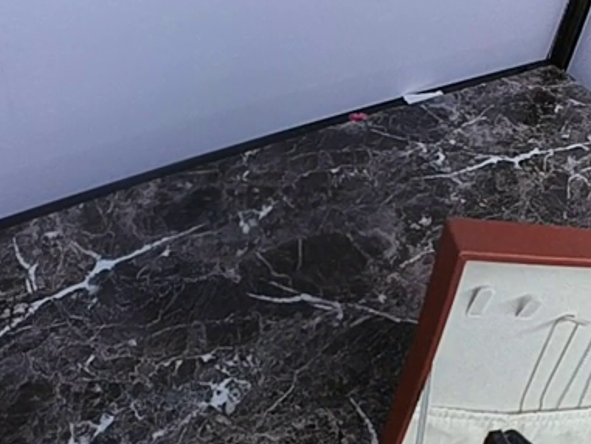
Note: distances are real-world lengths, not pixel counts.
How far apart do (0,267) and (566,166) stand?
637mm

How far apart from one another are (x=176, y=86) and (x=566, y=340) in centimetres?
41.8

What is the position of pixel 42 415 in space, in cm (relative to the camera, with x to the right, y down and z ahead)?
(-18.8, 14.7, 35.1)

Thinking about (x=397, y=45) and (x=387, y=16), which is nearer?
(x=387, y=16)

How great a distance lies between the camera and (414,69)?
67.6 cm

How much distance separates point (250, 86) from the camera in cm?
55.7

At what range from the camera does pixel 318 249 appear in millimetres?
485

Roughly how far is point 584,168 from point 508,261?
1.634 ft

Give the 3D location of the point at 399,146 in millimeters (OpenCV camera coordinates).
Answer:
(119, -86, 600)

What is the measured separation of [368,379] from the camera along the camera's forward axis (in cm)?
39.8

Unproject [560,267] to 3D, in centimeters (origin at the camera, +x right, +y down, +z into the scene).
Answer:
(11.9, 2.2, 21.9)

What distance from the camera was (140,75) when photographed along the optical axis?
47.8 centimetres

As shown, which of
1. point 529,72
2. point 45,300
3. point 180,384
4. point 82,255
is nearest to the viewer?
point 180,384

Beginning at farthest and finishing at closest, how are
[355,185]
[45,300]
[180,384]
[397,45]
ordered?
[397,45] → [355,185] → [45,300] → [180,384]

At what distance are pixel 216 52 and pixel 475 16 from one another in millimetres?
383

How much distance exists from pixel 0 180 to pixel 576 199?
62.1cm

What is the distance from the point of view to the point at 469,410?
27.1 centimetres

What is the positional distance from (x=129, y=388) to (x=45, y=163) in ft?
0.799

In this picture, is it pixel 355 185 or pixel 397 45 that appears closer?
pixel 355 185

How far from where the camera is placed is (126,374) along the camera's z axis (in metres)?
0.383

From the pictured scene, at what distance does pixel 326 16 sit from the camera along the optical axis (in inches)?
21.47

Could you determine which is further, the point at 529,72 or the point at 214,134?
the point at 529,72

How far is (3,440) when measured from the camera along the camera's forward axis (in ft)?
1.087
